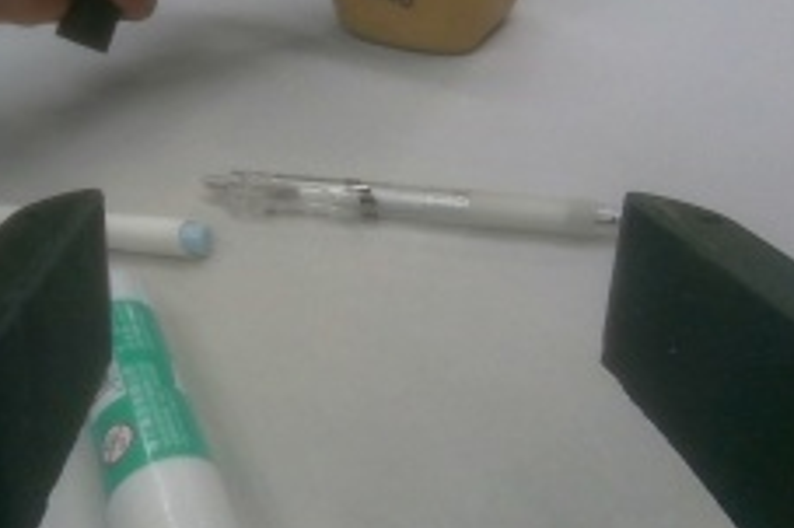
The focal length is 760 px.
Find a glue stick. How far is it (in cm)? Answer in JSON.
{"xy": [169, 515], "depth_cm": 15.5}
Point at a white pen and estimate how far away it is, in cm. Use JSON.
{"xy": [257, 194], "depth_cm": 27.4}
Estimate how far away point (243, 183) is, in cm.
27.8
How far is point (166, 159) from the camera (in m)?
0.308
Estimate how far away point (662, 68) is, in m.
0.312
